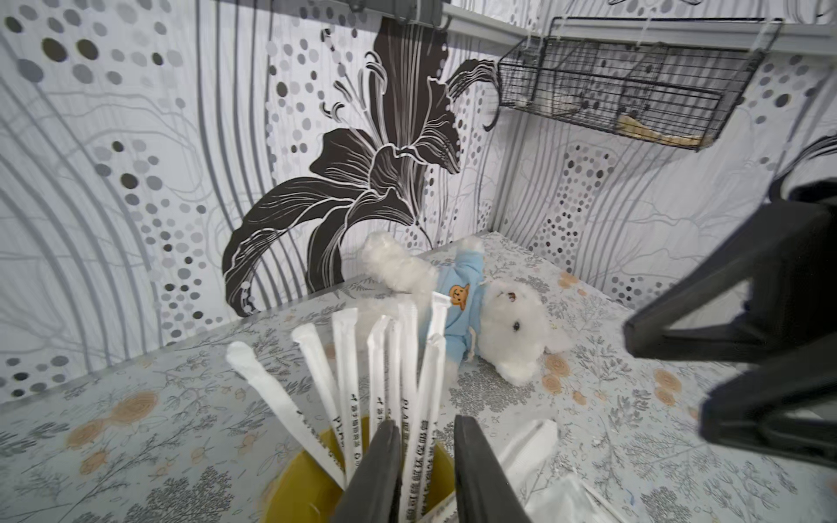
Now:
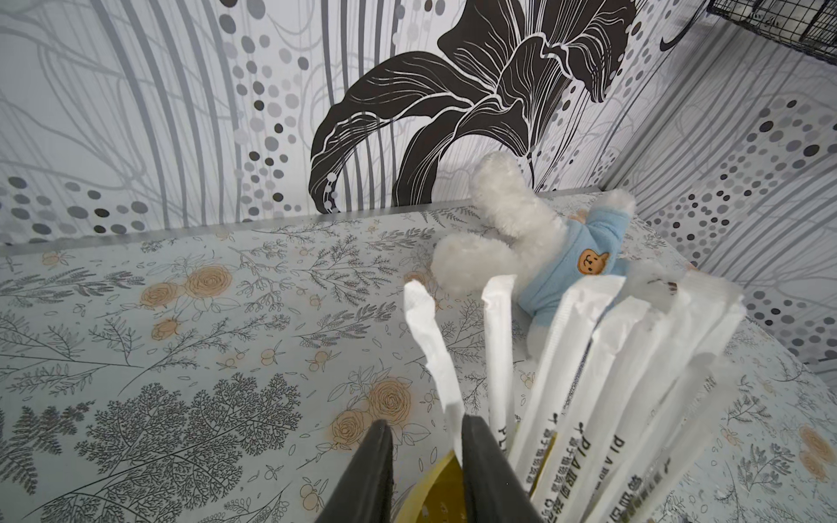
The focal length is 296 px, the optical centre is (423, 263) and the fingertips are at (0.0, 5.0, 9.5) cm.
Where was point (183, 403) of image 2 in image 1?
[117, 521]
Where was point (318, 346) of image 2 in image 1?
[245, 432]
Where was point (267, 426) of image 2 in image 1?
[201, 515]
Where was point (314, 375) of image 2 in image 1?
[243, 458]
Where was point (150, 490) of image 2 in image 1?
out of view
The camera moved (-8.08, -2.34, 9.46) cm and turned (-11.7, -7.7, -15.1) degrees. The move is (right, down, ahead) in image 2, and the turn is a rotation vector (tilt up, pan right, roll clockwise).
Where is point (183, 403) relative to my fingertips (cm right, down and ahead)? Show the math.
In image 1: (117, 521)
Lens distortion: small, but non-square pixels can throw off triangulation
Depth by eye ≈ 23.8 cm
Right of the camera ≈ -19.4 cm
Down from the camera ≈ 10.6 cm
From the fingertips = (right, down, depth) − fingertips = (-19.4, 10.6, 23.8) − (0.0, 5.0, 9.5) = (-19.4, 5.6, 14.3) cm
Between the fingers? no
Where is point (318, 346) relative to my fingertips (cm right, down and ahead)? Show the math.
In image 1: (245, 432)
Lens distortion: small
Without the rotation = (245, 432) rotated by (11.7, 7.7, 15.1) degrees = (281, 313)
Shift in x = 281 − 318 = -37 px
Pixels from centre = 281 − 423 = -142 px
Depth = (focal length × move right − pixels from centre × move ahead) ÷ shift = (296 × (-8.08) − (-142) × 9.46) ÷ (-37) = (-2391.68 − (-1343.32)) ÷ (-37) = -1048.36 ÷ (-37) = 28.3 cm
Right of the camera ≈ -10.1 cm
Down from the camera ≈ 7.5 cm
From the fingertips = (right, down, depth) − fingertips = (-10.1, 7.5, 28.3) − (0.0, 5.0, 9.5) = (-10.1, 2.5, 18.8) cm
Between the fingers? no
